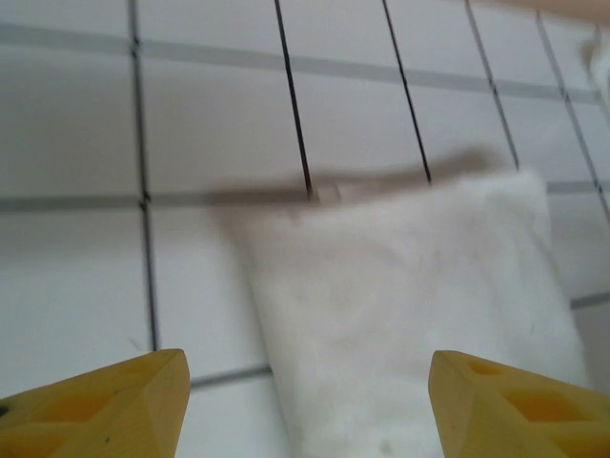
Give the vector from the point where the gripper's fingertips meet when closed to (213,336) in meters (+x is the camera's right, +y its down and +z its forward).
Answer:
(-0.050, 0.022, 0.107)

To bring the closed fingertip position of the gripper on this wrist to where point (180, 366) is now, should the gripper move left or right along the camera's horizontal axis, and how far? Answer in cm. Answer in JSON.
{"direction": "left", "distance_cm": 3.0}

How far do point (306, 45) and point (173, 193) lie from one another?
0.500ft

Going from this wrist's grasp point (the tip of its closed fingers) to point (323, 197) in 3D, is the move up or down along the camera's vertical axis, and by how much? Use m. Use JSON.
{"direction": "up", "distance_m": 0.056}

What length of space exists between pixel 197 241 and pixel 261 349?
0.070 m

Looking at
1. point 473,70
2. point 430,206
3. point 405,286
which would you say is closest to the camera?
point 405,286

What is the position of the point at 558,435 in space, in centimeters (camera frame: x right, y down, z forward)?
(3.9, 3.1, 5.8)

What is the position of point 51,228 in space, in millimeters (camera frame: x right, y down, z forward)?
(-126, -1, 188)

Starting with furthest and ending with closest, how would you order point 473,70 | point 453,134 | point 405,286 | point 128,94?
point 473,70 > point 453,134 > point 405,286 > point 128,94

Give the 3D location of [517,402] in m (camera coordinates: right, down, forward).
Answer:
(0.040, 0.032, 0.069)

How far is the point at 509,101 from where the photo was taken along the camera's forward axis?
1.131ft

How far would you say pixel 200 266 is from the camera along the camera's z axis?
0.209 meters

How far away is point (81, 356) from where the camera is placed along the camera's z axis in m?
0.178

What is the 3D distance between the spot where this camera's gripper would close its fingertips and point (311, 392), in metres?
0.130

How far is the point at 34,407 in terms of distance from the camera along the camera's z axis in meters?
0.064

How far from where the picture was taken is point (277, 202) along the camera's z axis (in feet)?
0.773

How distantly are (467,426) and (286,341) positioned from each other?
0.484ft

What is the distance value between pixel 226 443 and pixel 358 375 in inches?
3.24

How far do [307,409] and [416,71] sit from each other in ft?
0.888

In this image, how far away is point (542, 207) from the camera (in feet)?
1.038

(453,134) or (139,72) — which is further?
(453,134)

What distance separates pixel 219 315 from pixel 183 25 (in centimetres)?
18.9

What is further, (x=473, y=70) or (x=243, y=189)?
(x=473, y=70)

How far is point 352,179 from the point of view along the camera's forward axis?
0.852 feet

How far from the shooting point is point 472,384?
0.239ft

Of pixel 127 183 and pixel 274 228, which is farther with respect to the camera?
pixel 274 228

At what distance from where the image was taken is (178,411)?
0.288 ft
